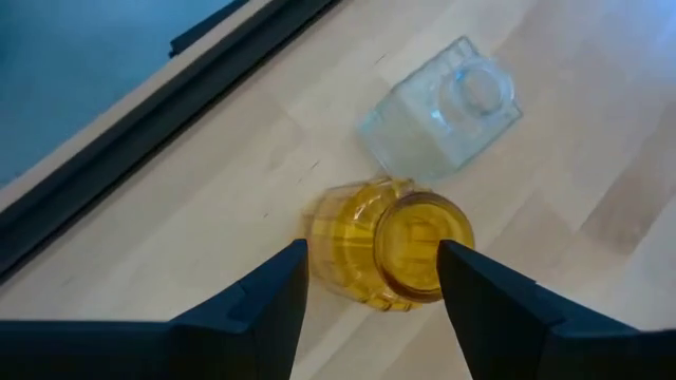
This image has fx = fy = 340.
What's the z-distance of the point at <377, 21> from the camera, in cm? approx. 23.5 centimeters
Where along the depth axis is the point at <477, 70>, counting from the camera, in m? approx. 0.155 meters
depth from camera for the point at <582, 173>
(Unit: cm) approx. 26.1 centimeters
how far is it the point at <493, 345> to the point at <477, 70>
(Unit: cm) approx. 12.4 centimeters
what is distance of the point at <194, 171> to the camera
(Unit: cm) approx. 20.0 centimeters
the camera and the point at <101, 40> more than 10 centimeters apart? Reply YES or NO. YES
